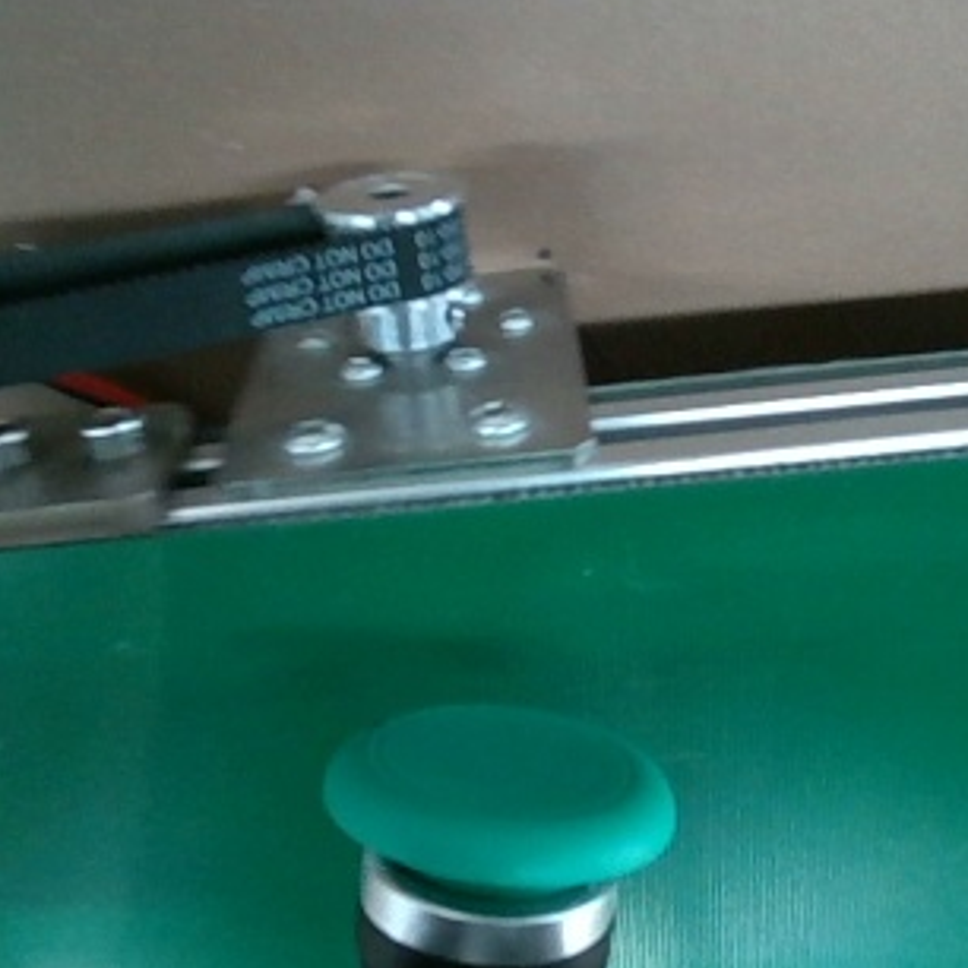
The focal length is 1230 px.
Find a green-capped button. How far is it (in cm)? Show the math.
Location: (498, 798)
Edge pixels: (327, 800), (672, 800)
Size in pixels = 672 - 327 = 345 px
Real size ≈ 4.0 cm
Depth = focal length × real size / size in pixels = 1230 × 4.0 / 345 = 14.3 cm
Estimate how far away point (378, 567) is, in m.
0.162
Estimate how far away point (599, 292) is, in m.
0.213
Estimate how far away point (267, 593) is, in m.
0.163
